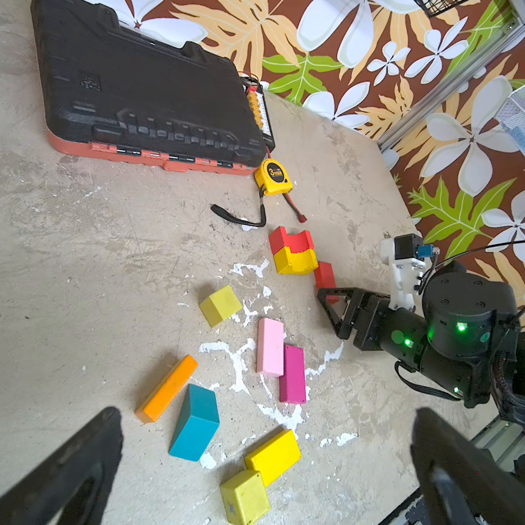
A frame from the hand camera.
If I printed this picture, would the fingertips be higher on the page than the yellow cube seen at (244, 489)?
Yes.
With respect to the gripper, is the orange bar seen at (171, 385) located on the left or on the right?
Left.
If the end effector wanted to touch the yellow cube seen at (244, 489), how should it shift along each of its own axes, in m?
Left by 0.019 meters / down by 0.197 meters / forward by 0.085 meters.
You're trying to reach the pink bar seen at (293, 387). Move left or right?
Right.
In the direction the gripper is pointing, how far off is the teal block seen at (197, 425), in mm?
111 millimeters.
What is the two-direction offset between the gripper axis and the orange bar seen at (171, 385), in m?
Left by 0.082 meters / down by 0.120 meters.
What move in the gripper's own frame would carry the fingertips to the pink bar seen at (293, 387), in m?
Right by 0.034 meters / down by 0.193 meters / forward by 0.184 meters.
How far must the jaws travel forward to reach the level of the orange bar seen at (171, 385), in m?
0.124 meters.
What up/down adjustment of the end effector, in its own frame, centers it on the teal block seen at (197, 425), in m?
Down by 0.153 meters.
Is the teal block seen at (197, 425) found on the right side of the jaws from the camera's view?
No.
